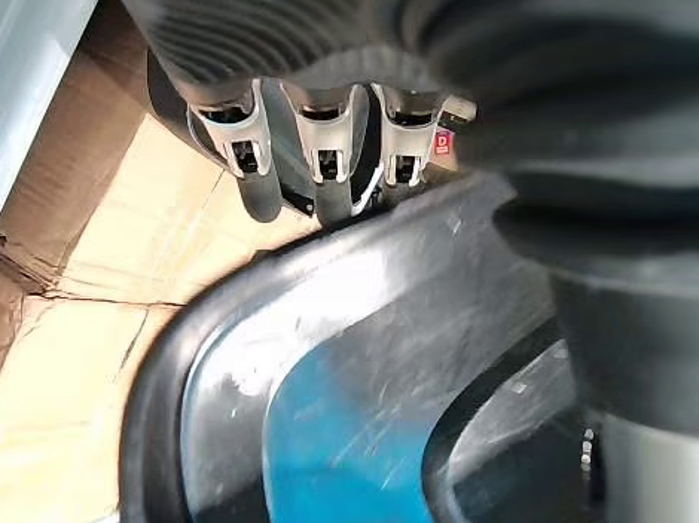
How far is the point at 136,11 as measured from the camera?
0.296 ft

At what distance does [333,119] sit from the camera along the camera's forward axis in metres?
0.148

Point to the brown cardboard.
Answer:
[54, 323]

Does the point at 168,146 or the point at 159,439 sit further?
the point at 168,146

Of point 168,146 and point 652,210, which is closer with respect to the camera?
point 652,210

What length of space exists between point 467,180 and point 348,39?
7.9cm

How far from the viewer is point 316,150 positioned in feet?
0.516

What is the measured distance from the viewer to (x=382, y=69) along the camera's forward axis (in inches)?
3.63

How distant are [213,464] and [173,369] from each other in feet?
0.112

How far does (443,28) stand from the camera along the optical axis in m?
0.063

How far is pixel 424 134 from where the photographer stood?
0.461 feet

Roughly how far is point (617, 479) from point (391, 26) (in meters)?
0.075

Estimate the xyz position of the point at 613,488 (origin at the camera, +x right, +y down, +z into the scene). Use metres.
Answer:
(0.040, 0.034, 0.064)

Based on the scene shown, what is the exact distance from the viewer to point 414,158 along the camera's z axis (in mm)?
147

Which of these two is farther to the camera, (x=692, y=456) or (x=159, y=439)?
(x=159, y=439)

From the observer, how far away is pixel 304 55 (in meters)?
0.091

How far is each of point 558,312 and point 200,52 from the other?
8.5 cm

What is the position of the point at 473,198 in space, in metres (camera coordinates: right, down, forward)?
(0.043, -0.021, 0.153)
